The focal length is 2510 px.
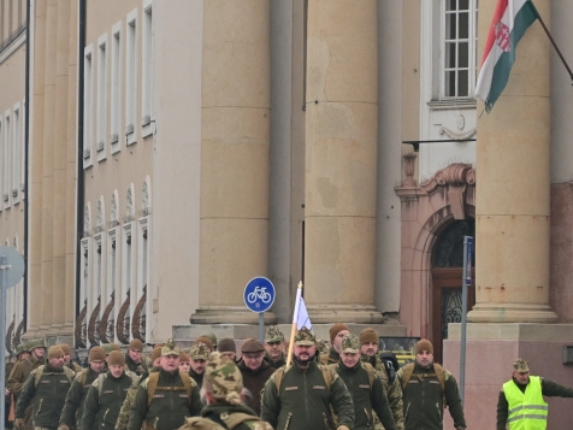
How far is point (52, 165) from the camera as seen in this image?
58404 millimetres

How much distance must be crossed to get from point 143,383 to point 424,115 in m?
15.8

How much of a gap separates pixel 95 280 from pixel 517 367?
25.0m

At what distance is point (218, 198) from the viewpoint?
39.8m

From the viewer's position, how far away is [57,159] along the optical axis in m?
57.6

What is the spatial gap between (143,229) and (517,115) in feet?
41.8

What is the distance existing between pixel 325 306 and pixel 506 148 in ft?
14.5

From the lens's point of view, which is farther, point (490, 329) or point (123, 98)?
point (123, 98)

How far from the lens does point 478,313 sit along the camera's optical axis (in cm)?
3521

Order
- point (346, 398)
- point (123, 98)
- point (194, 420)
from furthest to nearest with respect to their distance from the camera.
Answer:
point (123, 98), point (346, 398), point (194, 420)

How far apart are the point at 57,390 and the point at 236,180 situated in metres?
8.79

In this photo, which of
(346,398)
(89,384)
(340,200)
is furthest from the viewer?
(340,200)

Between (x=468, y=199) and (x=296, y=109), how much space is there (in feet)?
13.2

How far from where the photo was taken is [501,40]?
3452 cm

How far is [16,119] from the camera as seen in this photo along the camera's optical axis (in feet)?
218

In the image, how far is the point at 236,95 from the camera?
39.8m

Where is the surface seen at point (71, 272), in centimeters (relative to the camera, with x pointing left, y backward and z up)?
(479, -5597, -129)

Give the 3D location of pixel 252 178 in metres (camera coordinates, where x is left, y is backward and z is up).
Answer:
(0.55, -39.87, 0.57)

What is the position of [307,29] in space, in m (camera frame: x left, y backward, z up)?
(-0.33, -38.91, 2.87)

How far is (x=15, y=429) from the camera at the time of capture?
35511 millimetres

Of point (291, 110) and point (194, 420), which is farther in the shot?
point (291, 110)

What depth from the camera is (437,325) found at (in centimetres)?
3845
